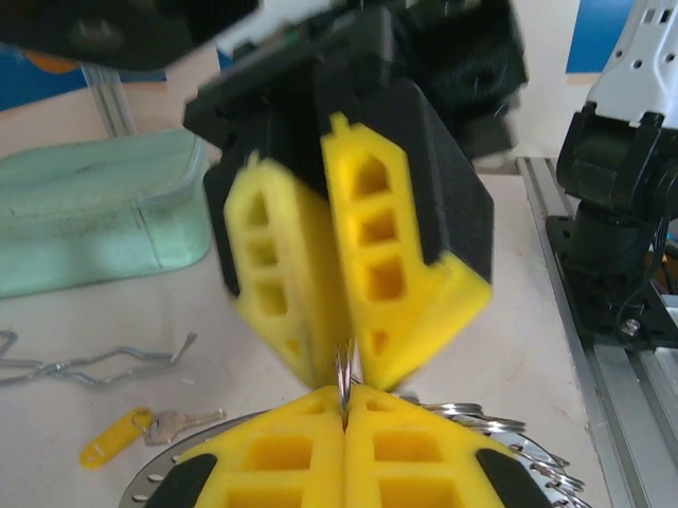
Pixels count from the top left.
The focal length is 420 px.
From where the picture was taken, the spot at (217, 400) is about 30.2 cm away.
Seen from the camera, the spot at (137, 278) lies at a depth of 44.2 cm.
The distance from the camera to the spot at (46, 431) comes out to 28.8 cm.
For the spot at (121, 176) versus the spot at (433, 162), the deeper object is the spot at (121, 176).
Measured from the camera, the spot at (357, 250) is 9.4 cm away.
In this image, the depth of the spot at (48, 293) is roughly 42.8 cm.
